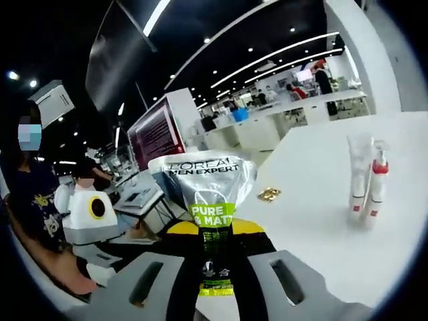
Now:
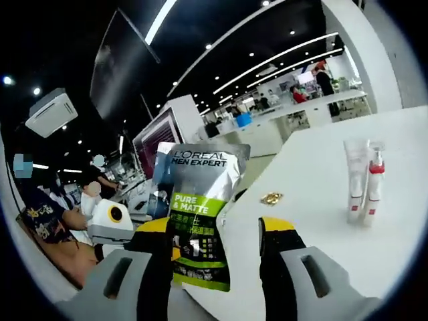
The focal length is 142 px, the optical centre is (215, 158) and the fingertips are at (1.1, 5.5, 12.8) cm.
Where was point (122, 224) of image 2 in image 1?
[106, 220]
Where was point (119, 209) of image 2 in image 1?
[101, 201]
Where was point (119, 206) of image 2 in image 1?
[101, 197]
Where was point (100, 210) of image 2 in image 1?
[78, 203]
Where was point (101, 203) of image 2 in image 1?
[80, 195]
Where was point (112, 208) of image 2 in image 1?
[93, 200]
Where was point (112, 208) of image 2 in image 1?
[93, 200]
